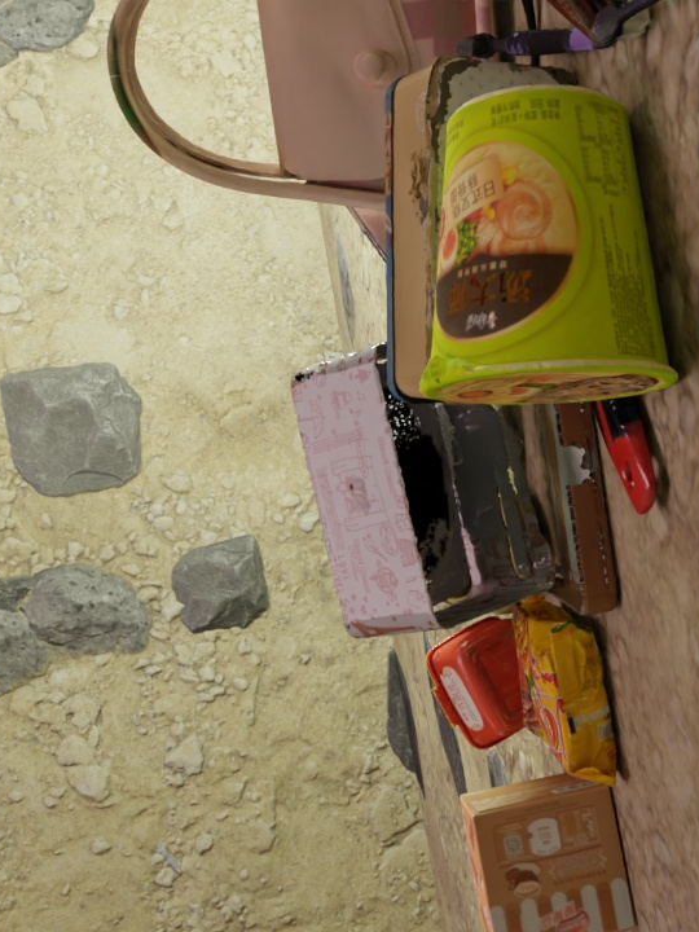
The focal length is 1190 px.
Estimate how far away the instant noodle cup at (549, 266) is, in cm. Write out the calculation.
Opposite edges: (549, 86), (549, 403)
Actual span across the line of sight ≈ 13.9 cm
Span in pixels = 403 - 86 = 317 px
Distance from the camera = focal length · actual span / span in pixels = 1190 · 13.9 / 317 = 52.2 cm
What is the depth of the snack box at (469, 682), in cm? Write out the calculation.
Opposite edges: (479, 619), (479, 749)
Actual span across the line of sight ≈ 9.9 cm
Span in pixels = 749 - 619 = 130 px
Distance from the camera = focal length · actual span / span in pixels = 1190 · 9.9 / 130 = 90.6 cm
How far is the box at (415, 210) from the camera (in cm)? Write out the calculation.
Opposite edges: (541, 68), (389, 392)
Actual span across the line of sight ≈ 18.2 cm
Span in pixels = √((541 - 389)² + (392 - 68)²) = 358 px
Distance from the camera = focal length · actual span / span in pixels = 1190 · 18.2 / 358 = 60.5 cm
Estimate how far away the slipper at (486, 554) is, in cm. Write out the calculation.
Opposite edges: (499, 496), (498, 610)
Actual span across the line of sight ≈ 8.8 cm
Span in pixels = √((499 - 498)² + (610 - 496)²) = 114 px
Distance from the camera = focal length · actual span / span in pixels = 1190 · 8.8 / 114 = 91.9 cm
